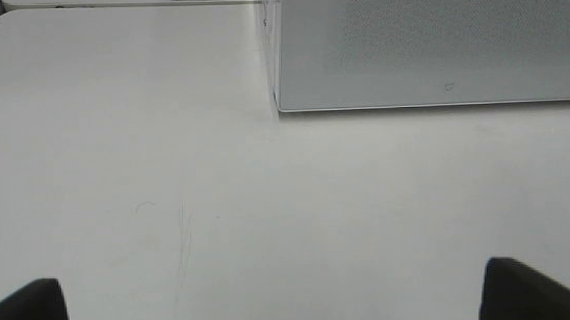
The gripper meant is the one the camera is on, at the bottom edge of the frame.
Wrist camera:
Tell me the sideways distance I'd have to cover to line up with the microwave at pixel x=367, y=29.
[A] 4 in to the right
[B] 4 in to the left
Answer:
[A] 4 in to the right
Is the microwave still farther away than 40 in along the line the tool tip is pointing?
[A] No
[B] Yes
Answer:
[A] No
